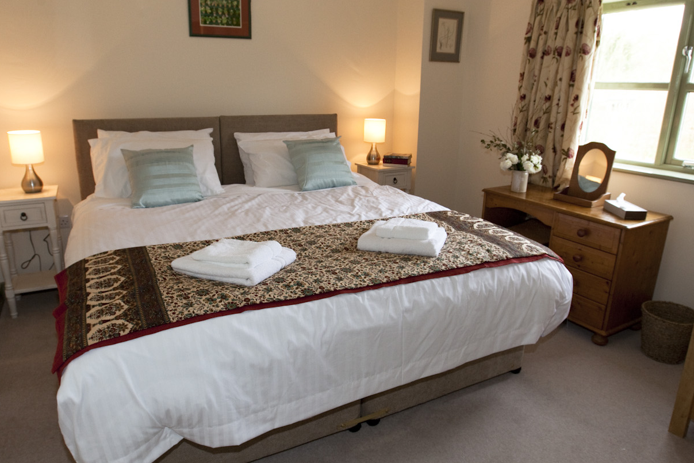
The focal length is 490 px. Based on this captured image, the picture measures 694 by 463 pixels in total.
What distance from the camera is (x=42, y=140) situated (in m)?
3.31

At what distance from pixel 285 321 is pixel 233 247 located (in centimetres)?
50

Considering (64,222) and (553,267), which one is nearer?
(553,267)

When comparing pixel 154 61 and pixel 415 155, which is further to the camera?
pixel 415 155

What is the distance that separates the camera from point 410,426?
221 centimetres

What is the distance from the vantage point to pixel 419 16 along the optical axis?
13.3 feet

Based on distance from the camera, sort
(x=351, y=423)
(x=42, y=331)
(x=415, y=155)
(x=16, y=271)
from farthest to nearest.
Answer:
(x=415, y=155)
(x=16, y=271)
(x=42, y=331)
(x=351, y=423)

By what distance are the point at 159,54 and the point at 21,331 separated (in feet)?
6.85

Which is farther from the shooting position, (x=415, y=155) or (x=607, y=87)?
(x=415, y=155)

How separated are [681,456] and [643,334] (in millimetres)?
928

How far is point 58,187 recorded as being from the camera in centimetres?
337

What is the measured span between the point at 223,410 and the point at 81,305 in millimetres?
636

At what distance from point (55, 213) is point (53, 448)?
1606 mm

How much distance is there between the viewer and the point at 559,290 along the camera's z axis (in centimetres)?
229

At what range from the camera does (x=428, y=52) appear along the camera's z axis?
415cm

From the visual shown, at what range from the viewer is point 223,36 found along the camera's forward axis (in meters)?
3.71

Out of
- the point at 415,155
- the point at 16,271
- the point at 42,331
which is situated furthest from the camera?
the point at 415,155

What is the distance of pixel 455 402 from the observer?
7.80 ft

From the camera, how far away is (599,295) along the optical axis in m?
2.98

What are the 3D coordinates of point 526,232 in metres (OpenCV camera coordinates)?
(1.33, 0.00, 3.76)

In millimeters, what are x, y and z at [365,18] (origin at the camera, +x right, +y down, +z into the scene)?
(155, -1830, 4234)

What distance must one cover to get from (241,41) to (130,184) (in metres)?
1.49

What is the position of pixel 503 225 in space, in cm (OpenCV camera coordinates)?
(121, -5, 389)
